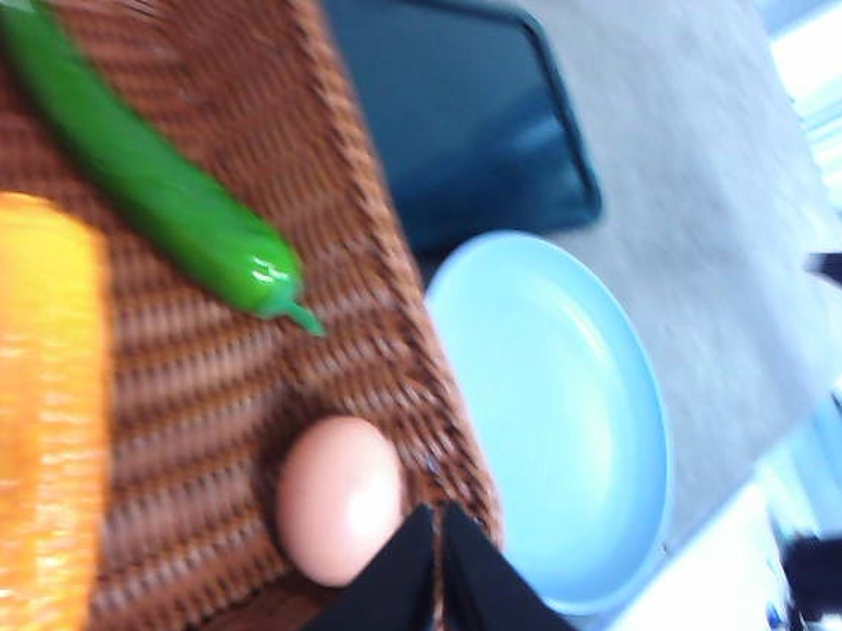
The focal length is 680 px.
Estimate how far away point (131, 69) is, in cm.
27.0
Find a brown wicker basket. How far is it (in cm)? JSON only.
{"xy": [240, 81], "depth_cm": 27.5}
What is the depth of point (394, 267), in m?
0.258
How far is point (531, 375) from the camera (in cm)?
39.2
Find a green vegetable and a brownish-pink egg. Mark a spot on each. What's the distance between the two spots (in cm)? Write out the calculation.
Green vegetable: at (167, 197), depth ≈ 23.1 cm
Brownish-pink egg: at (340, 495), depth ≈ 22.9 cm
Difference in the image plane ≈ 11.7 cm
Depth difference = 23.1 − 22.9 = 0.2 cm
Distance = √(difference in the image plane² + depth difference²) = √(11.7² + 0.2²) = 11.7 cm
